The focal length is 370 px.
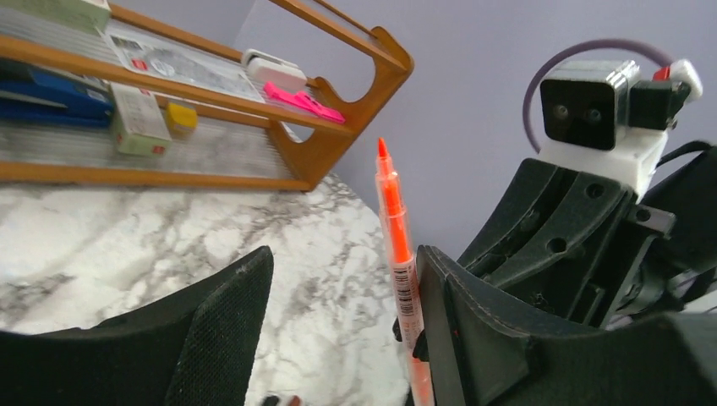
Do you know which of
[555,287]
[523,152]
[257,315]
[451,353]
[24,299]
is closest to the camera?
[451,353]

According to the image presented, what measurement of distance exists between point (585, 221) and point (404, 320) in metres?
0.099

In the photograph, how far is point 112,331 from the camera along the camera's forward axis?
6.5 centimetres

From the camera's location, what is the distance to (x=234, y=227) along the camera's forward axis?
0.527m

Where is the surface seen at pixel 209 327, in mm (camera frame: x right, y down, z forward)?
(-35, 28, 85)

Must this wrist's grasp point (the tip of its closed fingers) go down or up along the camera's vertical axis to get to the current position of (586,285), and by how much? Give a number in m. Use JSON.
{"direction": "down", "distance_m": 0.020}

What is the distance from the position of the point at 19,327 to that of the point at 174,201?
0.718 ft

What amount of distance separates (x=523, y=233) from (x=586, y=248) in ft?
0.096

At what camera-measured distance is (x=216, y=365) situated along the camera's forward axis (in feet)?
0.293

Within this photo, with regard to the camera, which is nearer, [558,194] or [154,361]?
[154,361]

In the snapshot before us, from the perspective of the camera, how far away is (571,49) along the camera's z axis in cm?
63.5

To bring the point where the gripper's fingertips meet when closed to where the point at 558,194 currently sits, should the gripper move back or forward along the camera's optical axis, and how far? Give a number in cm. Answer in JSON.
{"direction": "forward", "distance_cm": 4.3}

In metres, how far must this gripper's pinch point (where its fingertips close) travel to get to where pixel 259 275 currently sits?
0.036

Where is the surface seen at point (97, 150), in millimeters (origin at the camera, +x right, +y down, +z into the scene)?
(-324, -69, 445)

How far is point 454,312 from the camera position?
9.3 cm

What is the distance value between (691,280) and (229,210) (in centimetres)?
51.9

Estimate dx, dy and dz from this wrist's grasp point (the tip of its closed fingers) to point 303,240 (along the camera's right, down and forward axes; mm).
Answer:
(-88, 36, 456)

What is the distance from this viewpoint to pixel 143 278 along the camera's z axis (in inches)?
15.36

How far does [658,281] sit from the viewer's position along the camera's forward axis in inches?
9.66

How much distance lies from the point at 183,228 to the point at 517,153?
61.1 cm

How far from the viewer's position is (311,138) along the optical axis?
0.682 m

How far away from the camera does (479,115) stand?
72.9 centimetres

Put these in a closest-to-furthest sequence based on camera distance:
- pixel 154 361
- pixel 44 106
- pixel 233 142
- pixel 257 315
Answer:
pixel 154 361 < pixel 257 315 < pixel 44 106 < pixel 233 142

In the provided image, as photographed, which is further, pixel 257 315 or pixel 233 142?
pixel 233 142

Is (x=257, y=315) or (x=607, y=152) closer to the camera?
(x=257, y=315)

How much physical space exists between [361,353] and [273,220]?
246 millimetres

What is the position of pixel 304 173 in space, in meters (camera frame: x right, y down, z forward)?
(-0.108, -0.064, 0.695)
